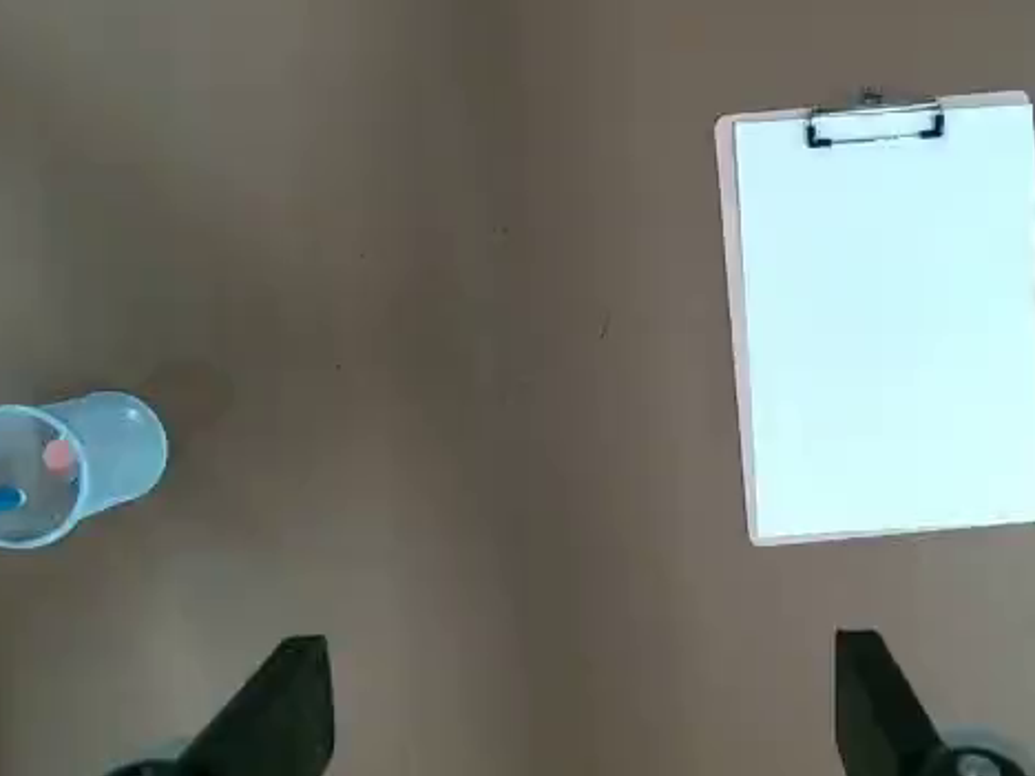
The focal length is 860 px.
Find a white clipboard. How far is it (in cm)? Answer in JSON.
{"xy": [890, 319], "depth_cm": 61.5}
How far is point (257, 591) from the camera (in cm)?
62.7
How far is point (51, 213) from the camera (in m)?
0.610
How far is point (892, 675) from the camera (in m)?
0.119
